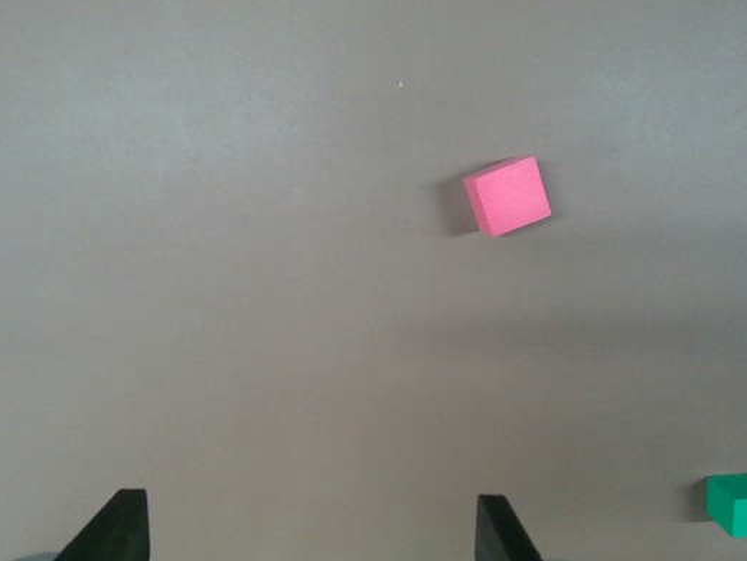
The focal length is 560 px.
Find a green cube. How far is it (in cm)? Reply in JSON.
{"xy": [741, 504], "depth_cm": 61.3}
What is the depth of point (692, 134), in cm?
56.5
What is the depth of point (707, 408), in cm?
63.8
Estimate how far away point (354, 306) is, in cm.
62.3
